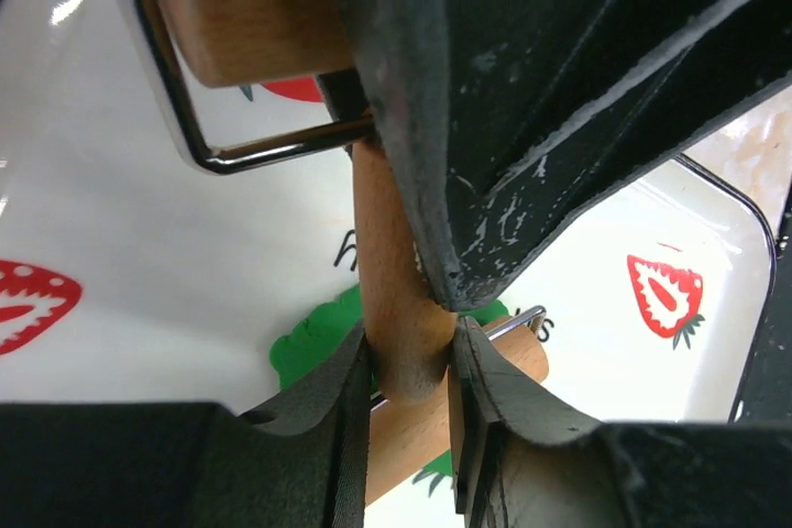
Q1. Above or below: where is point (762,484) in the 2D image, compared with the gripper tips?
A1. below

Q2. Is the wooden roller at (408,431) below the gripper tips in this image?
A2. yes

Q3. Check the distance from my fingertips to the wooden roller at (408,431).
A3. around 3.3 cm

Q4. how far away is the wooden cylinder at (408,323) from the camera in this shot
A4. around 10.7 cm

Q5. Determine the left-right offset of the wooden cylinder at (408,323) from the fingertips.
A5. left: 0.2 cm

